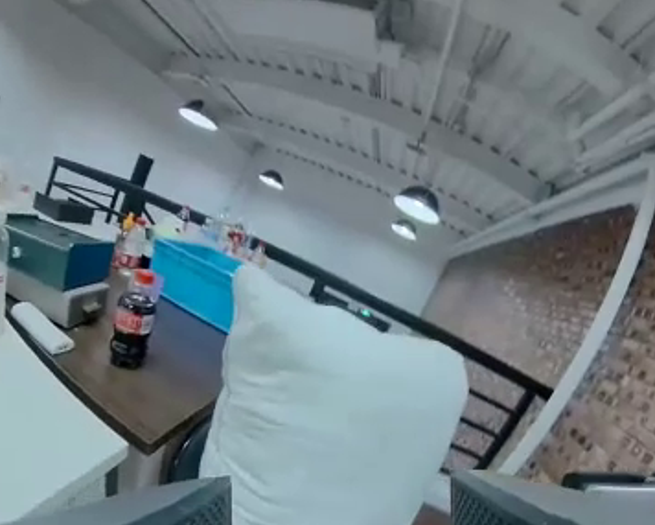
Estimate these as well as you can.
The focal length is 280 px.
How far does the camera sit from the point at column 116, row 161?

3.88 m.

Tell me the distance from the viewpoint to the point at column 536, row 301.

2.06 m.

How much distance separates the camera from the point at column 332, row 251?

5.70 m.

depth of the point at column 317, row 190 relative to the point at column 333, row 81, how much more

2.55 m.

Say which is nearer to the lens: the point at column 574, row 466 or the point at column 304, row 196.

The point at column 574, row 466.

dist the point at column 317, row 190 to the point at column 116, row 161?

3.63 m.

